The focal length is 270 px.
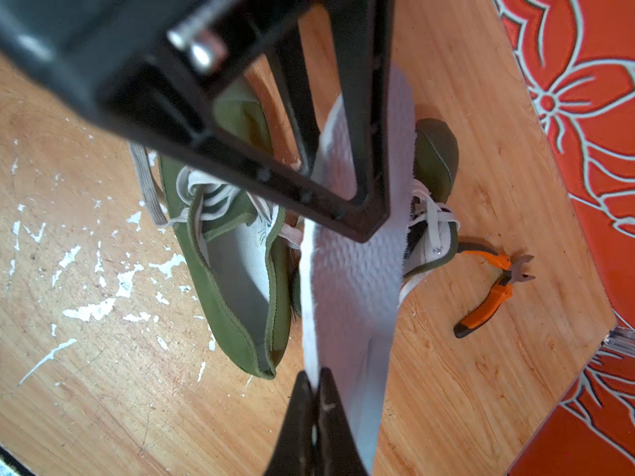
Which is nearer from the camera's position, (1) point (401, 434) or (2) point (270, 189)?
(2) point (270, 189)

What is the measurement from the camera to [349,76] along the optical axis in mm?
72

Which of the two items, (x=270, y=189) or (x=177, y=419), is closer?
(x=270, y=189)

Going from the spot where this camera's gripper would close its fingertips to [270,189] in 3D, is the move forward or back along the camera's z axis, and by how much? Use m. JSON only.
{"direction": "back", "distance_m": 0.029}

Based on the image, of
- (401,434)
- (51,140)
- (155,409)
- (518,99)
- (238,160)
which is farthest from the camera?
(518,99)

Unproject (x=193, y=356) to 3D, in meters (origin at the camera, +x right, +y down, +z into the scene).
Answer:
(-0.126, 0.111, 0.271)

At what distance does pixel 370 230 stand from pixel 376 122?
3.4 cm

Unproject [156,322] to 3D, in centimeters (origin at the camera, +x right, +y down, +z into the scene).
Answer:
(-15.6, 7.6, 25.9)

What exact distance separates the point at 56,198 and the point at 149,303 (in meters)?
0.114

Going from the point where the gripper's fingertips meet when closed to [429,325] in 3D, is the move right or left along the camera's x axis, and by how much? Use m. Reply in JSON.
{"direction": "right", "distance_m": 0.152}

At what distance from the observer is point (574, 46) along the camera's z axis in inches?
13.85

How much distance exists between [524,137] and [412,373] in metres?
0.367

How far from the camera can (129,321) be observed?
251 mm

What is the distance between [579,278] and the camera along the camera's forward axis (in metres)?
0.466

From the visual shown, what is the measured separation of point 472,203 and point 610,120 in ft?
0.714

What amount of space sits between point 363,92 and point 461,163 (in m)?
0.355

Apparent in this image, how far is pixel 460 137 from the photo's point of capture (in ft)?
1.204

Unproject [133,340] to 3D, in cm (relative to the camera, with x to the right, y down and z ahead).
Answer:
(-17.4, 9.1, 25.3)

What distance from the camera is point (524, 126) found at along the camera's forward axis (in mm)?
405

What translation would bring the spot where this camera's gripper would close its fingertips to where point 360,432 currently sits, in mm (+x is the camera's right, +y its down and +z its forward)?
(21, 38, 34)

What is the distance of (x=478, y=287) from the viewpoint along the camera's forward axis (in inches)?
15.43

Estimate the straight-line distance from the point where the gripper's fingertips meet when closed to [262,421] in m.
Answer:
0.253

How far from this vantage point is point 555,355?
1.500 feet

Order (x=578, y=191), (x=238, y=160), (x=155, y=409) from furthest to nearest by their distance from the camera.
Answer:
(x=578, y=191), (x=155, y=409), (x=238, y=160)

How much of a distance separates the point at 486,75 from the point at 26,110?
520 mm

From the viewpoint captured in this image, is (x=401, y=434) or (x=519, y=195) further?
(x=519, y=195)

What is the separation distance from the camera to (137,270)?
0.822 feet
